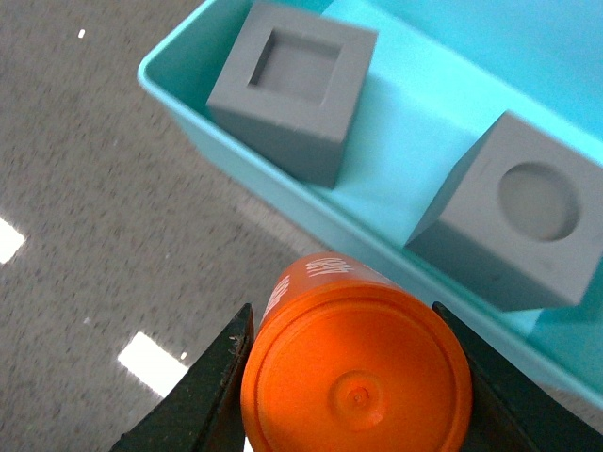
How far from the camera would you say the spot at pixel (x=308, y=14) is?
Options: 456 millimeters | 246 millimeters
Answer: 246 millimeters
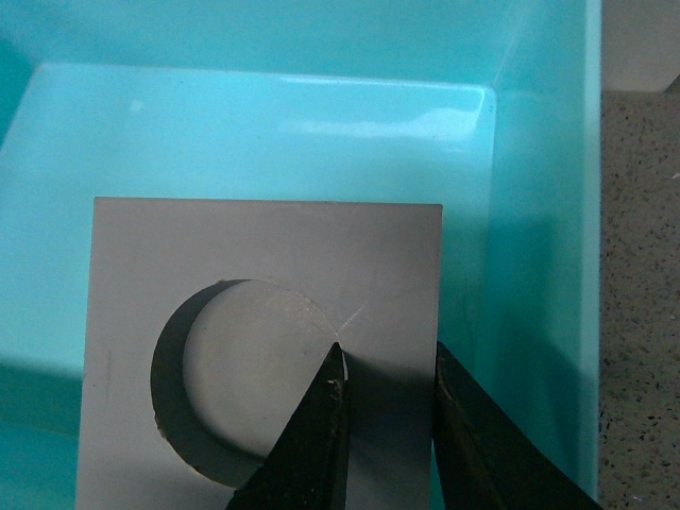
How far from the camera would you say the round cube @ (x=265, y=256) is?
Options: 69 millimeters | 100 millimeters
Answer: 100 millimeters
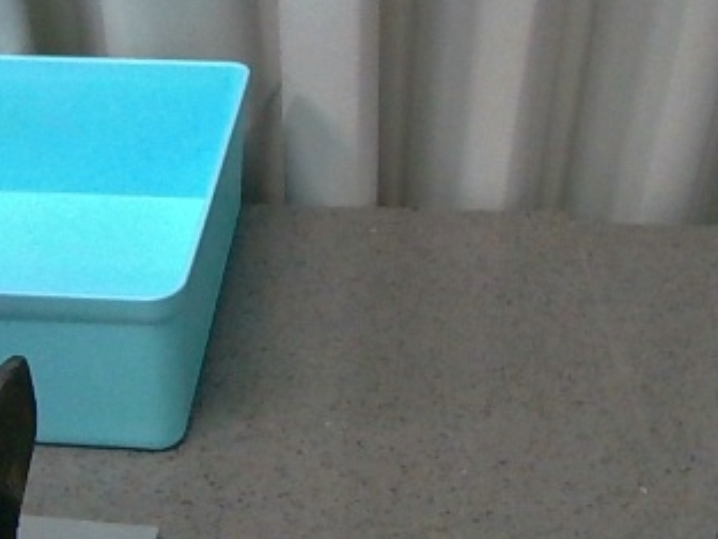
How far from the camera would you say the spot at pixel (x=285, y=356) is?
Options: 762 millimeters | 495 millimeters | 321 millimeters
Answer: 495 millimeters
